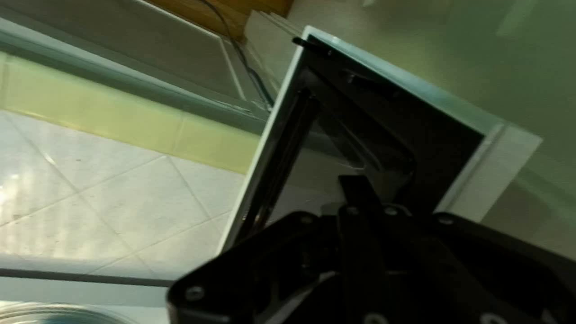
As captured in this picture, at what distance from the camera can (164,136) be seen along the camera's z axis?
37.2cm

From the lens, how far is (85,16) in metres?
0.59

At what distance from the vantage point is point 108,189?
0.39 meters

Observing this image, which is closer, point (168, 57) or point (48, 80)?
point (48, 80)

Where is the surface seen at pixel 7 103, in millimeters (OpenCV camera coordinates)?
(-270, -57, 316)

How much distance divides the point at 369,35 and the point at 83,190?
59.6cm

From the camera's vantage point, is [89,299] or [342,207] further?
[89,299]

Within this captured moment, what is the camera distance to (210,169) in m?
0.41

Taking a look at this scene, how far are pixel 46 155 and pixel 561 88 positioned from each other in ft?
1.81

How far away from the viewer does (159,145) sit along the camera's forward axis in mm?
376

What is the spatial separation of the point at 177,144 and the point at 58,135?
0.12m

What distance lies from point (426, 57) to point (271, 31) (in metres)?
0.54

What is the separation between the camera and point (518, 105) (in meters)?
0.38

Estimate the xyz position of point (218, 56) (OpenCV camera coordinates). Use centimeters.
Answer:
(-18.2, -26.9, 83.3)

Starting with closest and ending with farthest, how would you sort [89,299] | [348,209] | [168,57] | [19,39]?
[348,209] → [19,39] → [89,299] → [168,57]

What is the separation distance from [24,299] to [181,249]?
17.6 cm

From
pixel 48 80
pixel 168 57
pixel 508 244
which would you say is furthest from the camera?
pixel 168 57

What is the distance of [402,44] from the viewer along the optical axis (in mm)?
593

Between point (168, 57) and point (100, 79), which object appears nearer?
point (100, 79)

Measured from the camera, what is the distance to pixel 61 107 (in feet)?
1.08

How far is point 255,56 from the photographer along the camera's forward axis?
0.96 m

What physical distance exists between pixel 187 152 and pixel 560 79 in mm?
418

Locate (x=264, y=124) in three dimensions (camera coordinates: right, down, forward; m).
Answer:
(-0.034, -0.052, 0.447)
